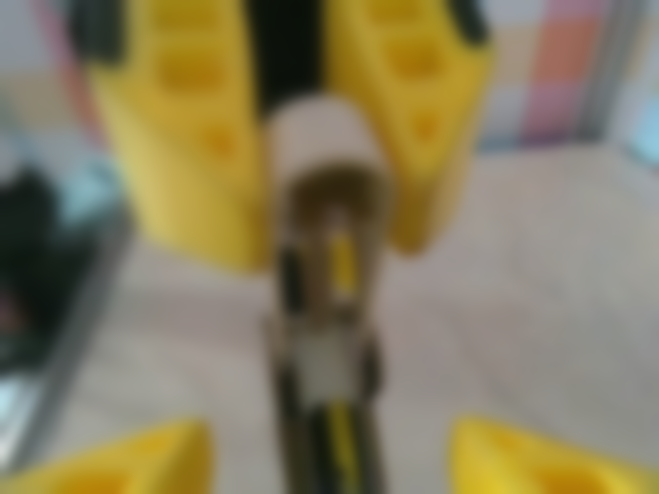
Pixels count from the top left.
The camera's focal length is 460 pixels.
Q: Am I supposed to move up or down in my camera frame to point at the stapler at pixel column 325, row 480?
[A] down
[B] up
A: A
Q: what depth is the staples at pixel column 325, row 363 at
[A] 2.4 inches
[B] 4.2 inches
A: B
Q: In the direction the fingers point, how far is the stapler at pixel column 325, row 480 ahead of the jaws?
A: 0.3 inches
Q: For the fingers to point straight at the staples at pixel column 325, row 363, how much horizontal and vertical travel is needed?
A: left by 0.0 inches, up by 0.3 inches
